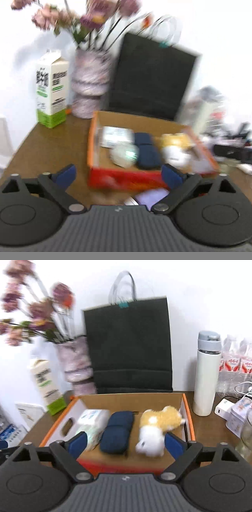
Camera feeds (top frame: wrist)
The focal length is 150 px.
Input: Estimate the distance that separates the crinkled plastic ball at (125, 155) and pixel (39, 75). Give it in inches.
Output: 12.5
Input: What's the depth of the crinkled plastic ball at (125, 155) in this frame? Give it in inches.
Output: 13.0
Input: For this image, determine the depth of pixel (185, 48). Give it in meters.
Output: 0.483
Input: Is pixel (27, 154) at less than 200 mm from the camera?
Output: No.
